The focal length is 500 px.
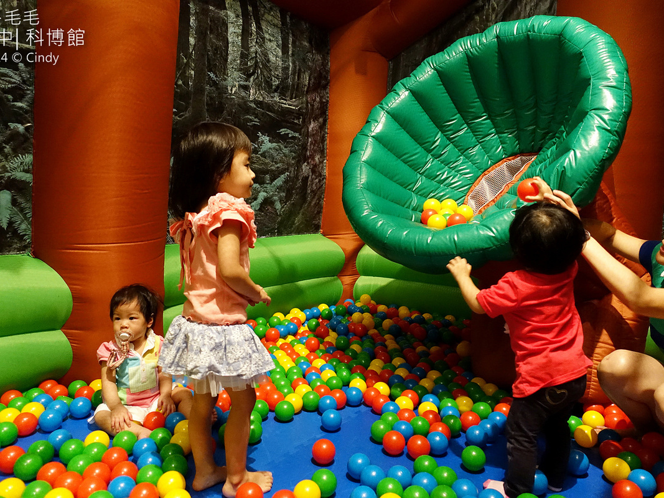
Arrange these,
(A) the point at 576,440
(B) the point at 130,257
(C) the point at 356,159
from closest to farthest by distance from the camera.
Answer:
(A) the point at 576,440, (B) the point at 130,257, (C) the point at 356,159

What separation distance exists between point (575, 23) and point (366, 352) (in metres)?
2.00

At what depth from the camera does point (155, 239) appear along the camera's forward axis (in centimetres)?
255

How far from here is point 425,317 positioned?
3.61 meters

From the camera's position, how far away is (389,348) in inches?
120

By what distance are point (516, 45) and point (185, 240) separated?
2.16 meters

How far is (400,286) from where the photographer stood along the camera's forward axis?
12.5 feet

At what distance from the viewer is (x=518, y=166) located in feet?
10.2

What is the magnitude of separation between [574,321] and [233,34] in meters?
2.94

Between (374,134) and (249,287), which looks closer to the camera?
(249,287)

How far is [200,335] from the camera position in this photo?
1547mm

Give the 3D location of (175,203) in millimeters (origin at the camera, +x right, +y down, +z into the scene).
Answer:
(-522, -153, 1658)

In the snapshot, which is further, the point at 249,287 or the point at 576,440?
the point at 576,440

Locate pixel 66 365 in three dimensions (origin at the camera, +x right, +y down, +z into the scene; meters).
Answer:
(-1.28, 0.57, 2.39)

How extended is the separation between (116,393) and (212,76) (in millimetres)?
2213

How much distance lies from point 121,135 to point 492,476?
2.14 metres

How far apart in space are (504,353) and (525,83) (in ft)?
5.14

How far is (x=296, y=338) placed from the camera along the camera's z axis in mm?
3271

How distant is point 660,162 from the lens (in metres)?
2.76

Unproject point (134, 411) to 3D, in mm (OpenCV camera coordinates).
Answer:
(-831, 683, 2085)

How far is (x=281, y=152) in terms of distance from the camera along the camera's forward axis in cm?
396

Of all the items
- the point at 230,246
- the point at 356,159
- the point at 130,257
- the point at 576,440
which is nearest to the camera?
the point at 230,246

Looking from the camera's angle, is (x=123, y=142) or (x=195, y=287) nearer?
(x=195, y=287)
